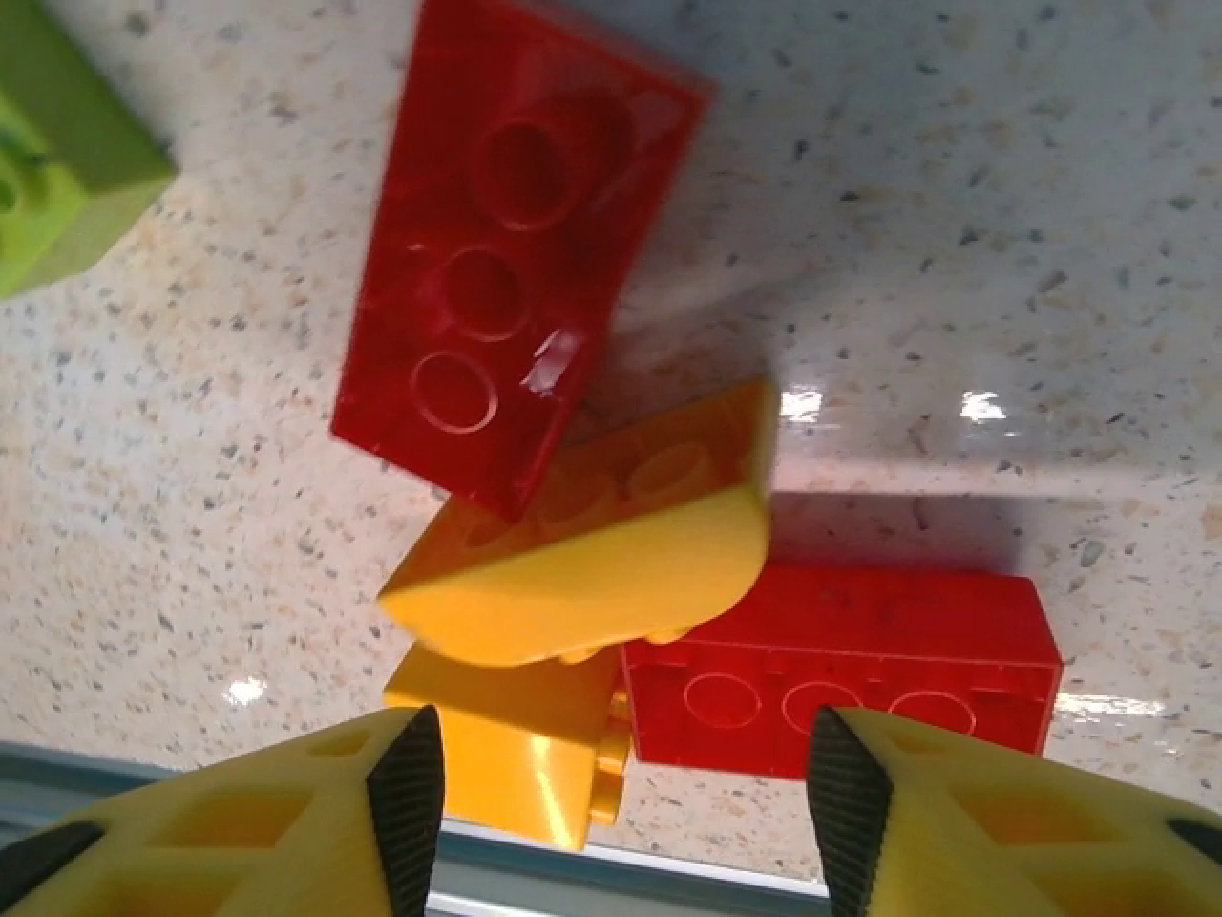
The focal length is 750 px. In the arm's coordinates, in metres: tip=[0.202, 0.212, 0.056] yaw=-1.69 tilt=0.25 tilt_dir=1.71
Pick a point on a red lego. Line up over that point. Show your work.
Red lego: pixel (545, 132)
Spot straight below the gripper: (652, 650)
Error right in the image ≈ -0.014 m
Error up in the image ≈ 0.067 m
Image right, in the arm's axes = (cos(yaw), sin(yaw)) = (cos(-1.69), sin(-1.69)) = (-0.119, -0.993)
Image up, in the arm's axes = (-sin(yaw), cos(yaw)) = (0.993, -0.119)
Move = error right × image right + error up × image up = -0.014 × (-0.119, -0.993) + 0.067 × (0.993, -0.119) = (0.068, 0.006) m
New position = tip + move = (0.202, 0.212) + (0.068, 0.006) = (0.270, 0.218) m
Length of the move = √(0.068² + 0.006²) = 0.068 m
Lined up to begin with (within 0.02 m)? 0.068 ≥ 0.02, so no
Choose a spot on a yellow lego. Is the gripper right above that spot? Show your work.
Yellow lego: pixel (638, 539)
Spot straight below the gripper: (652, 650)
Error right in the image ≈ -0.001 m
Error up in the image ≈ 0.020 m
Image right, in the arm's axes = (cos(yaw), sin(yaw)) = (cos(-1.69), sin(-1.69)) = (-0.119, -0.993)
Image up, in the arm's axes = (-sin(yaw), cos(yaw)) = (0.993, -0.119)
Move = error right × image right + error up × image up = -0.001 × (-0.119, -0.993) + 0.020 × (0.993, -0.119) = (0.020, -0.001) m
New position = tip + move = (0.202, 0.212) + (0.020, -0.001) = (0.222, 0.211) m
Length of the move = √(0.020² + (-0.001)²) = 0.02002 m
Lined up (within 0.02 m)? 0.02002 ≥ 0.02, so no
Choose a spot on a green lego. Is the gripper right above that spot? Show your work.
Green lego: pixel (83, 170)
Spot straight below the gripper: (652, 650)
Error right in the image ≈ -0.086 m
Error up in the image ≈ 0.061 m
Image right, in the arm's axes = (cos(yaw), sin(yaw)) = (cos(-1.69), sin(-1.69)) = (-0.119, -0.993)
Image up, in the arm's axes = (-sin(yaw), cos(yaw)) = (0.993, -0.119)
Move = error right × image right + error up × image up = -0.086 × (-0.119, -0.993) + 0.061 × (0.993, -0.119) = (0.071, 0.078) m
New position = tip + move = (0.202, 0.212) + (0.071, 0.078) = (0.273, 0.290) m
Length of the move = √(0.071² + 0.078²) = 0.105 m
Lined up (within 0.02 m)? 0.105 ≥ 0.02, so no
